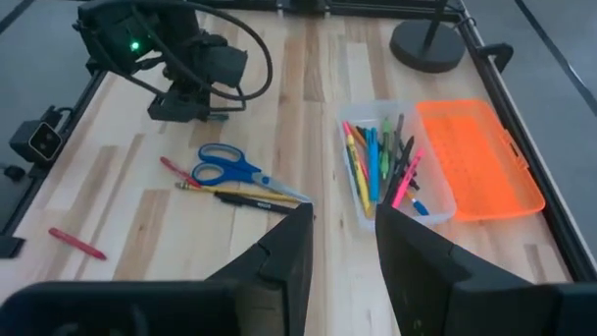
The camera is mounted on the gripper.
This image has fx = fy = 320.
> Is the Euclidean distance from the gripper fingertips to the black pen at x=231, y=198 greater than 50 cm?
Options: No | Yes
No
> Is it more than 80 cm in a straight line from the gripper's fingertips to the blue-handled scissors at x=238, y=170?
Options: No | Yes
No
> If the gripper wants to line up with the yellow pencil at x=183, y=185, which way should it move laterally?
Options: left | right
left
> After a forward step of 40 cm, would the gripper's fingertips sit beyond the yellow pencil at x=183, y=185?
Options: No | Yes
Yes
